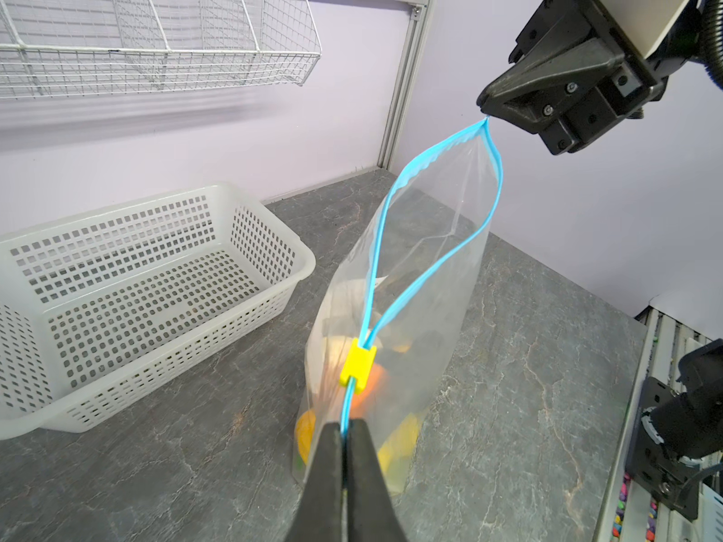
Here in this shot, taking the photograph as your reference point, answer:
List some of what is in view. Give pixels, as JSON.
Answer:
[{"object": "yellow slider", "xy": [358, 365]}, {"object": "zipper", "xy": [385, 211]}]

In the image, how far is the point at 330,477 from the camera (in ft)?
0.230

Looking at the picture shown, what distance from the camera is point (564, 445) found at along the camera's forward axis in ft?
1.397

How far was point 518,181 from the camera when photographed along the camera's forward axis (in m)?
0.753

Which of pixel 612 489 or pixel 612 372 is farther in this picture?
pixel 612 372

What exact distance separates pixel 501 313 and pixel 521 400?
0.527 feet

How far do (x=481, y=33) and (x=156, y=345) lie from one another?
860 mm

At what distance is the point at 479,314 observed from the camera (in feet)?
1.864

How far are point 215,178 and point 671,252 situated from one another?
2.949 ft

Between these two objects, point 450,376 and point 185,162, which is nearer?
point 450,376

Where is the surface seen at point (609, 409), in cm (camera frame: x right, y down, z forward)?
(36.2, 19.1, 48.1)

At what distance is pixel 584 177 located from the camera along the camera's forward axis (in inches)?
26.40

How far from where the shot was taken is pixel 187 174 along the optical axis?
55.0 cm

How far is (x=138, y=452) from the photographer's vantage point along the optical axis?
309 millimetres

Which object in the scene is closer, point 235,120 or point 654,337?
point 235,120

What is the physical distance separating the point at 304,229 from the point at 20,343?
0.447m

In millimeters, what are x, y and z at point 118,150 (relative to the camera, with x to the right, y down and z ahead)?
(-386, -179, 451)

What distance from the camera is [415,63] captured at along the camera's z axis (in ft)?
2.646
